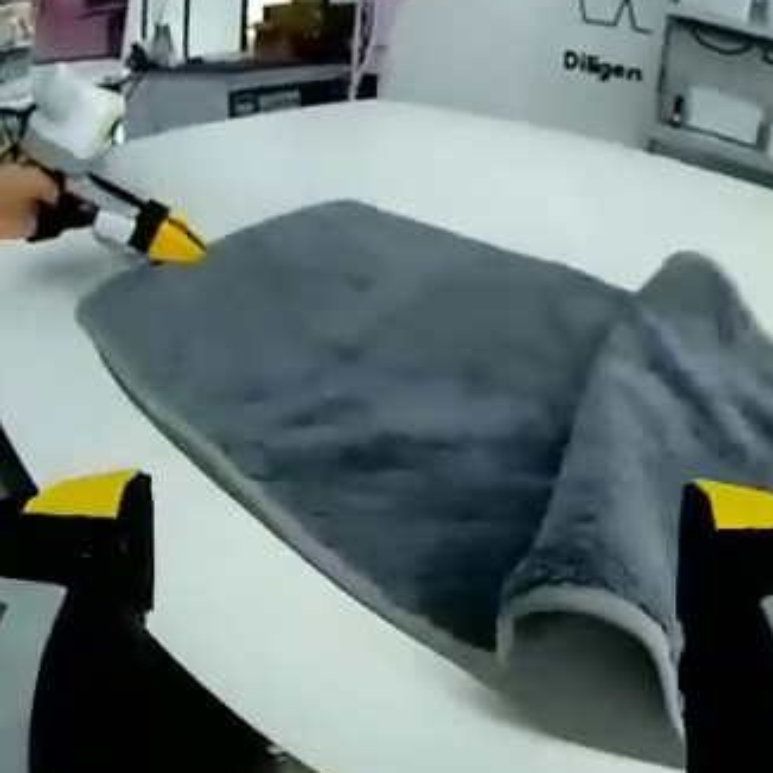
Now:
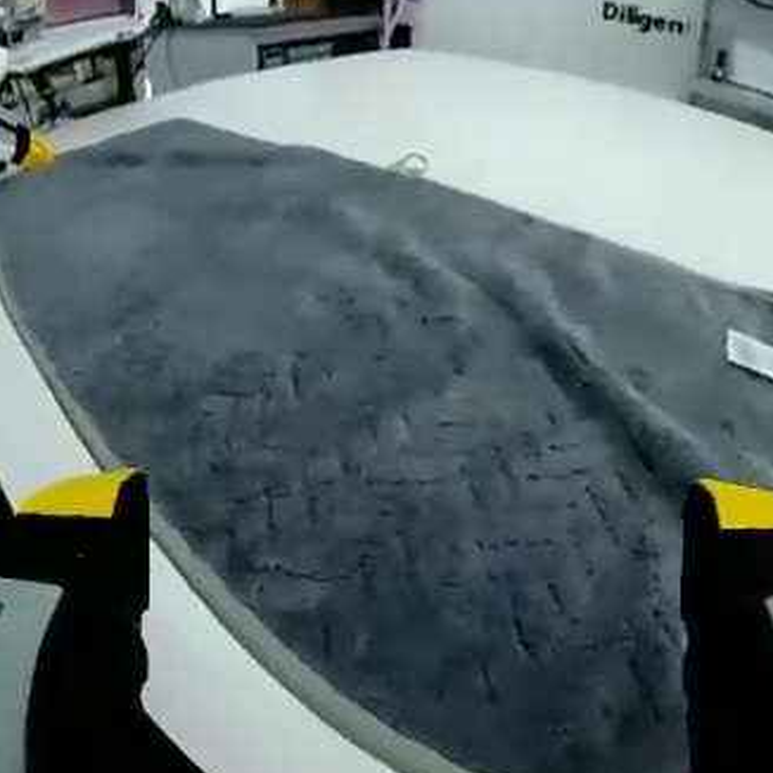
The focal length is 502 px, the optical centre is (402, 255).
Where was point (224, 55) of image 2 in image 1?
[198, 101]
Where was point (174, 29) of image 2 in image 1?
[152, 73]
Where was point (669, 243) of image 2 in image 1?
[599, 271]
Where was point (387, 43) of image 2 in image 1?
[355, 93]
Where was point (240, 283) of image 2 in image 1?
[227, 300]
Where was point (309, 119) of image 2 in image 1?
[281, 165]
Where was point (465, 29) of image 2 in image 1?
[430, 79]
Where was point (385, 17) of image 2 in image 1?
[352, 67]
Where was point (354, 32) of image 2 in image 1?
[322, 80]
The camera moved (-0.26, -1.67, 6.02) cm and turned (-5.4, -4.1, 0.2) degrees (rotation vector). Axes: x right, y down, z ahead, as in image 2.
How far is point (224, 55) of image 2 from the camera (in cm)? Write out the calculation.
Same point in image 1: (198, 101)
Lens distortion: too large to triangulate
Depth by eye ≈ 240.7 cm
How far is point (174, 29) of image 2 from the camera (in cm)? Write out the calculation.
Same point in image 1: (152, 73)
Lens distortion: too large to triangulate
Depth by eye ≈ 254.2 cm
